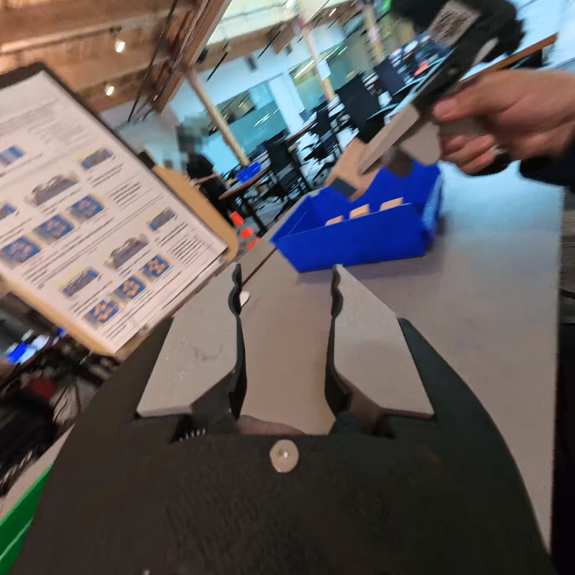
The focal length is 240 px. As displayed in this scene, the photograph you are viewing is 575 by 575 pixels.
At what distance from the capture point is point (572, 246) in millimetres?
1071

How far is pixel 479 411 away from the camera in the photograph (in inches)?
2.43

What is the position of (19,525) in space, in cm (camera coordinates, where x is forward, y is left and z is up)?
(27.5, 30.5, -27.2)

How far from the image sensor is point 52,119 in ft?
1.384

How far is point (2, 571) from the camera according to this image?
10.23 inches

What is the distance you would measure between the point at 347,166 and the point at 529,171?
0.672 feet

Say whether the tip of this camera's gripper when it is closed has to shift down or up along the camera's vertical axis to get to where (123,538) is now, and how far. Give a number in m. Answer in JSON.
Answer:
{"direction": "down", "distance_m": 0.056}

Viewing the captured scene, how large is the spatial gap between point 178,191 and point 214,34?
6.871 m

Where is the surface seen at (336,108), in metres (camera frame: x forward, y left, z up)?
(4.327, -0.878, 3.205)

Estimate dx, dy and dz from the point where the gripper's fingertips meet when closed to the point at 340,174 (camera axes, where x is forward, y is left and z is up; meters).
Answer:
(0.088, -0.053, 0.099)

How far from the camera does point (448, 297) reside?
1.013 ft

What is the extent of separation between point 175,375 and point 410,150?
10.63 inches

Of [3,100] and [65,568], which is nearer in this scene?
[65,568]

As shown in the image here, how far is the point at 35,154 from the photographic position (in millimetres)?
403

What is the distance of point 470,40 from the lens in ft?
0.645

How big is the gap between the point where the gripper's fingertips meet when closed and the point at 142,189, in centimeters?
45.5

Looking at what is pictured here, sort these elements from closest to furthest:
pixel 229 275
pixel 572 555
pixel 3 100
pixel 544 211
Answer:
pixel 229 275, pixel 572 555, pixel 544 211, pixel 3 100

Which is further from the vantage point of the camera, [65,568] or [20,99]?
[20,99]

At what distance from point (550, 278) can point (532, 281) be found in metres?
0.014

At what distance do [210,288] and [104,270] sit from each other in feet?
1.399

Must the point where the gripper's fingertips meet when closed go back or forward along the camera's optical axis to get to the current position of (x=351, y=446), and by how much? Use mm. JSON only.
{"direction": "back", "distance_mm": 102}

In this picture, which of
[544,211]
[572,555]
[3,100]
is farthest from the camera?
[3,100]

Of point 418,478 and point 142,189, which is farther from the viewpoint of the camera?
point 142,189

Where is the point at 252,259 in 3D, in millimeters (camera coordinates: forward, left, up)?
(784, 114, 90)

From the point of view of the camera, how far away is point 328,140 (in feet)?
12.461

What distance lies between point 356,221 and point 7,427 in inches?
89.57

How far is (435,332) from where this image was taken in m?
0.283
